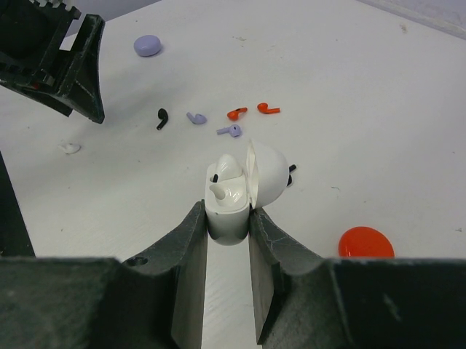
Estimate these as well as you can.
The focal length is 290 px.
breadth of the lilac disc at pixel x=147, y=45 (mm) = 50
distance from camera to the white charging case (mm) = 123
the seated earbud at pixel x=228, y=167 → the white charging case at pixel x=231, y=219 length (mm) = 29
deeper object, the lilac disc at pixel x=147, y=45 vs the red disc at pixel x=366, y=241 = lilac disc
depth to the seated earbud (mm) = 141
